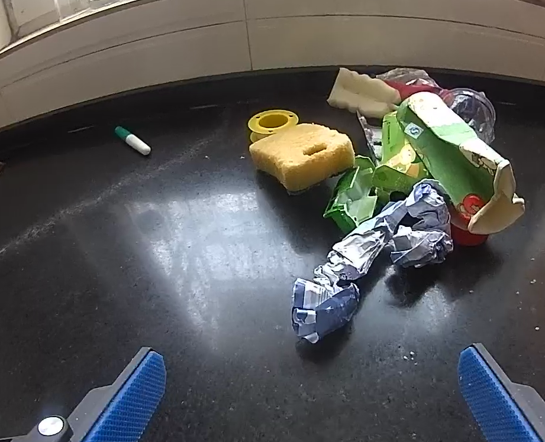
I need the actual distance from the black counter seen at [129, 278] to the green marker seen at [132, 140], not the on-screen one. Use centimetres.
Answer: 21.6 cm
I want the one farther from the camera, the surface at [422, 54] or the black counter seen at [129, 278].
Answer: The surface at [422, 54]
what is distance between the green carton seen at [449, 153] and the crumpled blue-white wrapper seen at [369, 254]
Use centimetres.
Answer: 11.1 cm
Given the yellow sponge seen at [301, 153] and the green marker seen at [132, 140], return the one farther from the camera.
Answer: The green marker
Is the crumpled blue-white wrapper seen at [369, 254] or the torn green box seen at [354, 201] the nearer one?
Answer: The crumpled blue-white wrapper
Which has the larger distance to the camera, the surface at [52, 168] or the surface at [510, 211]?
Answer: The surface at [52, 168]
